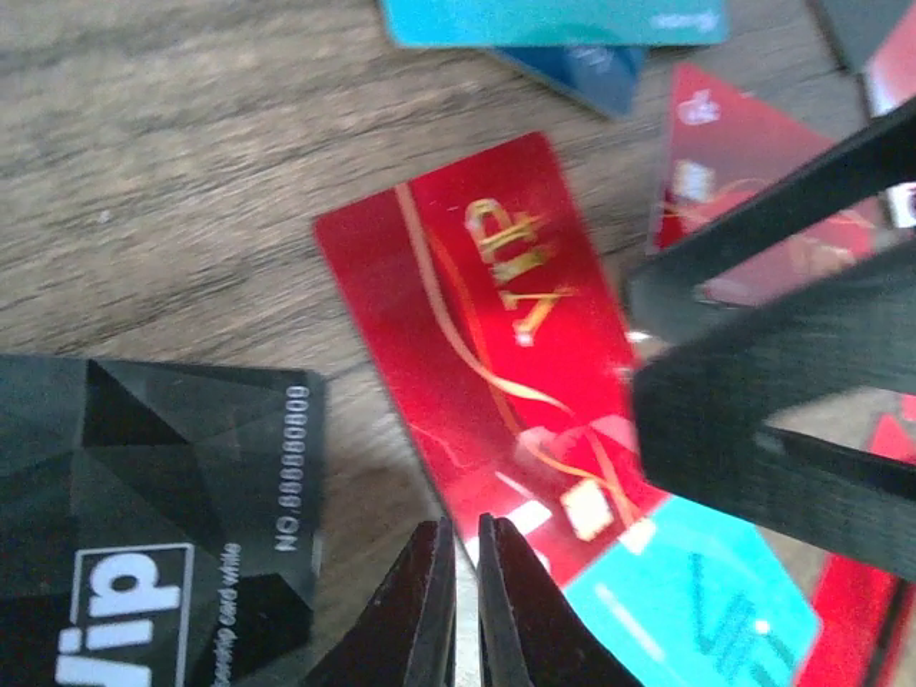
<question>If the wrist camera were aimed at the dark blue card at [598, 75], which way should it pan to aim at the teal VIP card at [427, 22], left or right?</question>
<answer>Left.</answer>
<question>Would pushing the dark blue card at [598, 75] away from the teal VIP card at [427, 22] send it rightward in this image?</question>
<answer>Yes.</answer>
